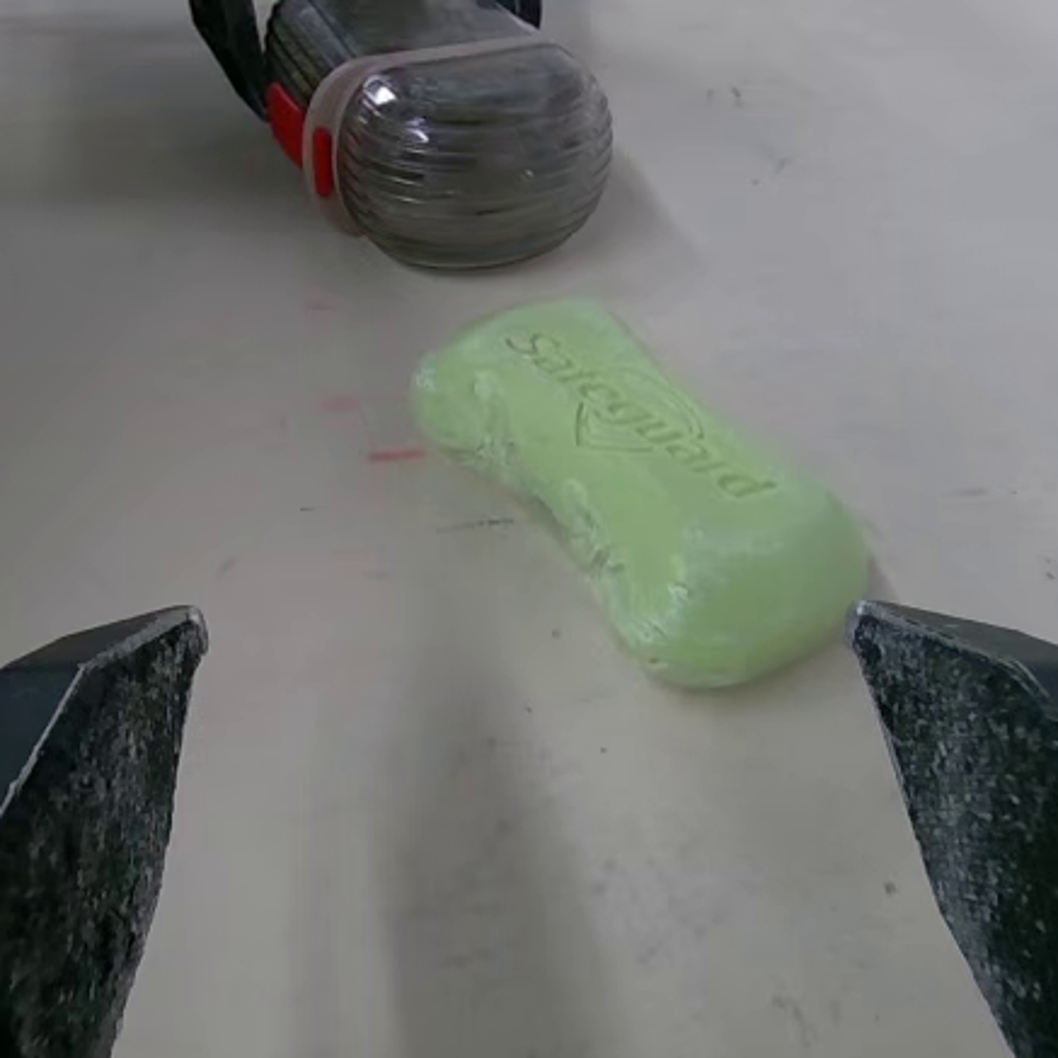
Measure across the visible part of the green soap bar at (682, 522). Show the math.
Real size ≈ 8.4 cm
Edges: (492, 318), (804, 652)
Apparent size = √((804 - 492)² + (652 - 318)²) = 457 px
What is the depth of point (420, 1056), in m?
0.12
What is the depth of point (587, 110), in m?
0.22
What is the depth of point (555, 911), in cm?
13.5
